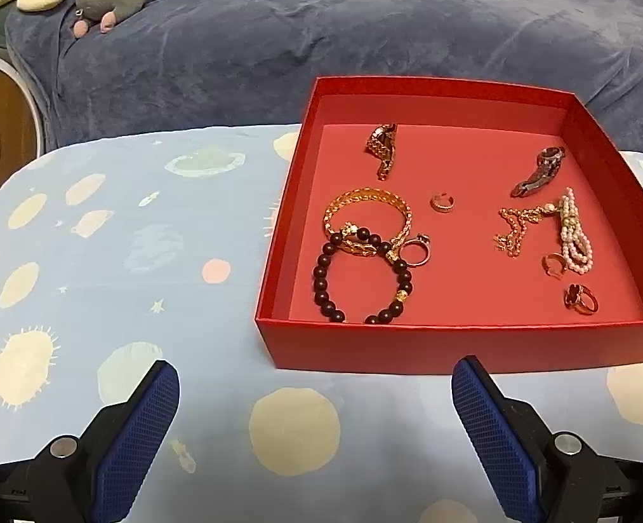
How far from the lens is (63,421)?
18.5 cm

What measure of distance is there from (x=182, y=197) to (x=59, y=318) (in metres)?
0.136

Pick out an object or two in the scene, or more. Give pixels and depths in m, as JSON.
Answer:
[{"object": "tray", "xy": [474, 342], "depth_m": 0.162}]

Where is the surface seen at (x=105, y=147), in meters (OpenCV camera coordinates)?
(-0.242, -0.127, 0.381)

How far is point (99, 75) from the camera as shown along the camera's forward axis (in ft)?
2.572

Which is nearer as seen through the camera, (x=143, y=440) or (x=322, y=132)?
(x=143, y=440)

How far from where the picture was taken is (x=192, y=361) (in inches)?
8.21

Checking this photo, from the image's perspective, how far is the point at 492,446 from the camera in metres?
0.078

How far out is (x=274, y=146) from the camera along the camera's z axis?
33.5cm

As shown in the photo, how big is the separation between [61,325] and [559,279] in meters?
0.336

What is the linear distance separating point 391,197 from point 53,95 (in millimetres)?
1043

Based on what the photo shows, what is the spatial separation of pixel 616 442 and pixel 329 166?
27.8 cm

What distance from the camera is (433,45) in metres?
0.650

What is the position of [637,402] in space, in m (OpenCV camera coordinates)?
(0.180, 0.080, 0.159)

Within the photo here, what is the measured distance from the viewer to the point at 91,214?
304mm

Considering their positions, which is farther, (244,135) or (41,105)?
(41,105)

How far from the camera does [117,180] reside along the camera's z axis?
13.10 inches

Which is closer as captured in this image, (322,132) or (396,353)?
(396,353)
